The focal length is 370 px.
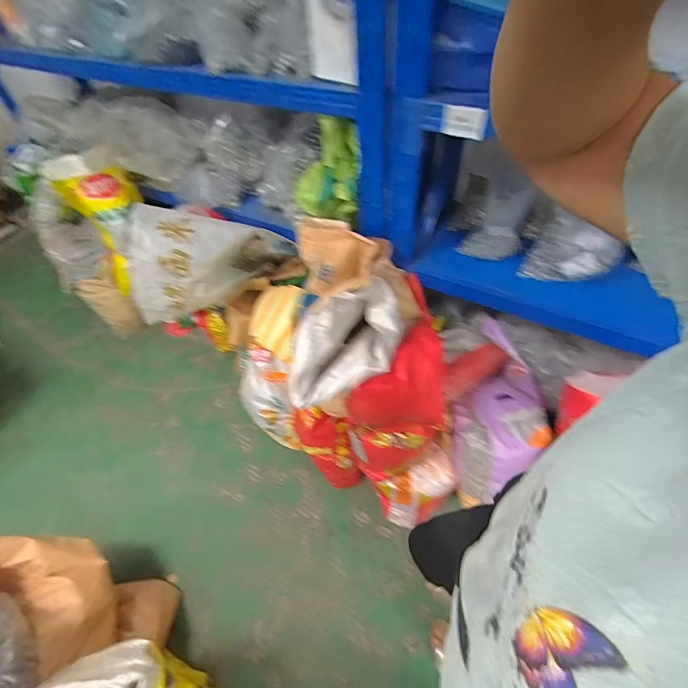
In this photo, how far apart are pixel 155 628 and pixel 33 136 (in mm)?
2546

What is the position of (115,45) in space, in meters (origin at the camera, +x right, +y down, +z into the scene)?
(-0.771, -1.005, 1.260)

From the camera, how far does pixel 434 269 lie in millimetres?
1137

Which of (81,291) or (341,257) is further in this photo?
(81,291)

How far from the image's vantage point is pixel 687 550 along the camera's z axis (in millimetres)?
161

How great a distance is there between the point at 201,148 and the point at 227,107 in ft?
0.644

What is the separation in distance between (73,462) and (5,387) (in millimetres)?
984

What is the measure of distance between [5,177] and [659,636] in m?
2.932

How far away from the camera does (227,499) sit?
132.0 cm

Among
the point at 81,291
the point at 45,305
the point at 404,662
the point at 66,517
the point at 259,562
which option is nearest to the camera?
the point at 404,662

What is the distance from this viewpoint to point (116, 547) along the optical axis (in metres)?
1.263

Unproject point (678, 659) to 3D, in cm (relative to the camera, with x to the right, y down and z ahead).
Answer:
(12.7, 12.0, 14.2)

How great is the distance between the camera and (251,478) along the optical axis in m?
1.337

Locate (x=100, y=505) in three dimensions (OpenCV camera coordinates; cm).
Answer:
(-90.3, 59.9, 138.6)

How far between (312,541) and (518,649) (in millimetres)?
1148

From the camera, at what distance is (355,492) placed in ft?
4.260

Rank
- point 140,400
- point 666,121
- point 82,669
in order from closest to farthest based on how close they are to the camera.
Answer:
point 666,121 < point 82,669 < point 140,400

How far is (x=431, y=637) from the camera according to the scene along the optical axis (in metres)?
1.038

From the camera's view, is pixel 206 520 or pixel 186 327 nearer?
pixel 206 520

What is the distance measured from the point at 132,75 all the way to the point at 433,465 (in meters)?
1.740

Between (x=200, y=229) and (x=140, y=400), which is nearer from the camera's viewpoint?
(x=200, y=229)

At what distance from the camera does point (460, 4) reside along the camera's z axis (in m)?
0.724

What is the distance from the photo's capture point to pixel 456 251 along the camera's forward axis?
121.0 cm
